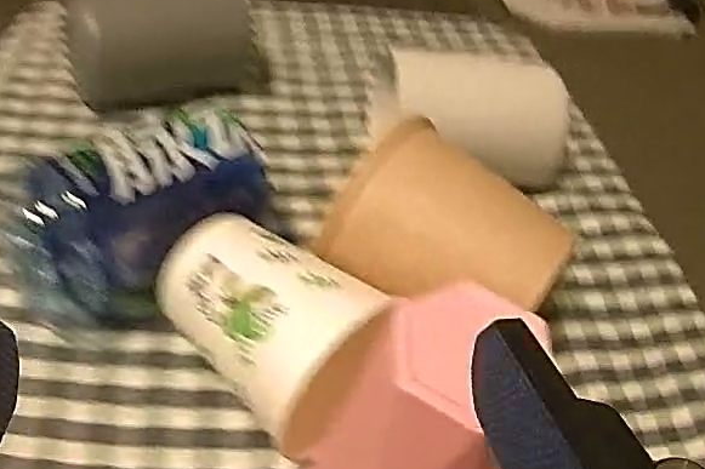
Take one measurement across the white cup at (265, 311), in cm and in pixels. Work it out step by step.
Physical size ≈ 5.5 cm
Edges: (227, 381), (300, 249)
Size in pixels = √((300 - 227)² + (381 - 249)²) = 151 px
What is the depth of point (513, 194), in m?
0.287
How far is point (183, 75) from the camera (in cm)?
43.3
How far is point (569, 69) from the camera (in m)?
0.943
